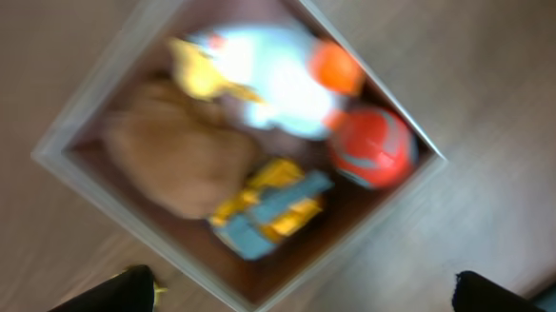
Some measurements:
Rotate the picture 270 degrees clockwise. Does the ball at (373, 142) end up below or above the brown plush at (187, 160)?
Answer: above
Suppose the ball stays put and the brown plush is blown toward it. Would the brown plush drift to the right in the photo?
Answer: yes
